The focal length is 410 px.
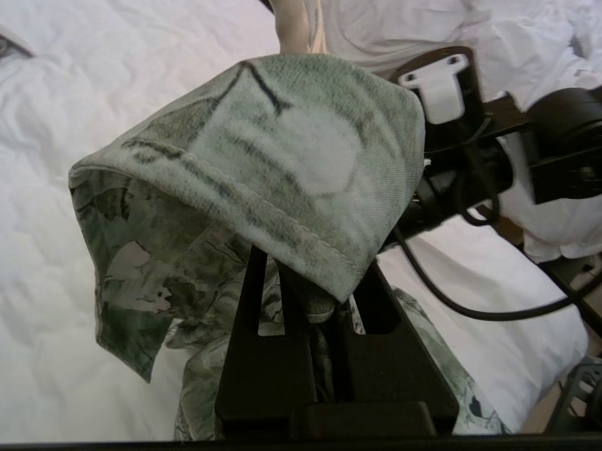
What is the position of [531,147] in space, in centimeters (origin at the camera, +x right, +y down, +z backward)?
(14.2, -4.8, -26.3)

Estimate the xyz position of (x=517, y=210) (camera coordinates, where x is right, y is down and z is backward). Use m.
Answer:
(0.591, -0.040, -1.161)

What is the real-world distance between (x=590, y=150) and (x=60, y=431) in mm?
473

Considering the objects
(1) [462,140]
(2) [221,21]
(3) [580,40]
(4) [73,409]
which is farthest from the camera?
(3) [580,40]

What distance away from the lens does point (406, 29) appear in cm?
112.9

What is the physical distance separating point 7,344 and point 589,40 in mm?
1451

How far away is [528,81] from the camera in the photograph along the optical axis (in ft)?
3.532

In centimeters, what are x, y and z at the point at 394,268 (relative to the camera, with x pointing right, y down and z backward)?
(12.2, 5.8, -55.1)

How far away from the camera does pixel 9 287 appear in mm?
417

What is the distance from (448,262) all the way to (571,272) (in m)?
0.922

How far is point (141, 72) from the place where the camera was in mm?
657

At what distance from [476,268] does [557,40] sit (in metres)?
0.811

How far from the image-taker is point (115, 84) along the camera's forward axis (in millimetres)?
620

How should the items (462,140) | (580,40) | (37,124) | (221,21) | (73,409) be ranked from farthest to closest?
1. (580,40)
2. (221,21)
3. (37,124)
4. (73,409)
5. (462,140)

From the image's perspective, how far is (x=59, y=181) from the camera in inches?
19.70

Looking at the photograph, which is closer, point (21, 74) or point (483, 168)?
point (483, 168)

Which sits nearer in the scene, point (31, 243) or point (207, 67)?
point (31, 243)

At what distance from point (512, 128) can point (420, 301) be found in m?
0.316

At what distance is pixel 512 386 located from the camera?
534 mm

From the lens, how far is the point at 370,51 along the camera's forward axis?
1116mm

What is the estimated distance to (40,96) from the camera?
564 mm

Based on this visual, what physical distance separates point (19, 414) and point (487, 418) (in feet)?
1.601

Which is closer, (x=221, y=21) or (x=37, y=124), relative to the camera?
(x=37, y=124)
